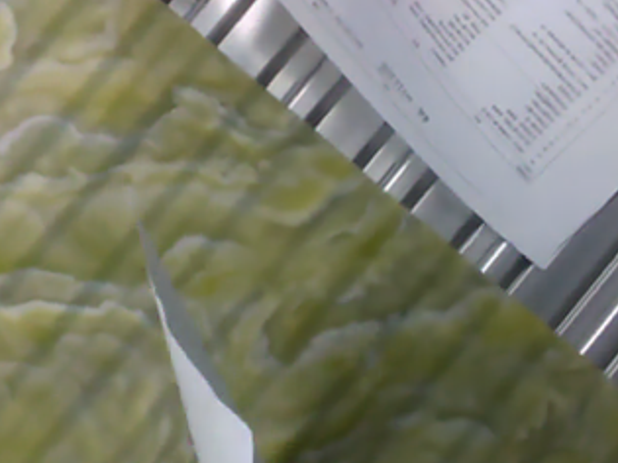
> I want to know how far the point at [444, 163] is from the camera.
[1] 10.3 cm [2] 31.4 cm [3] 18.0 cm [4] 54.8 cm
[4]
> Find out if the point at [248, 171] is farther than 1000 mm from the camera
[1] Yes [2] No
[2]
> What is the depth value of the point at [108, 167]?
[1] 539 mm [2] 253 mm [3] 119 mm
[1]
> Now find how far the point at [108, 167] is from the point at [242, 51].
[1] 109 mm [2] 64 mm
[1]
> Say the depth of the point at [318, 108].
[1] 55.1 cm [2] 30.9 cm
[1]
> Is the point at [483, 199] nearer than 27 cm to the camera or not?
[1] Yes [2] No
[2]
